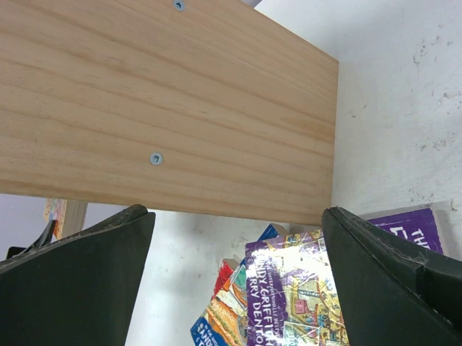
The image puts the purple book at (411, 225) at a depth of 25.4 centimetres.
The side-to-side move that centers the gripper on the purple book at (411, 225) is 14.1 centimetres right.
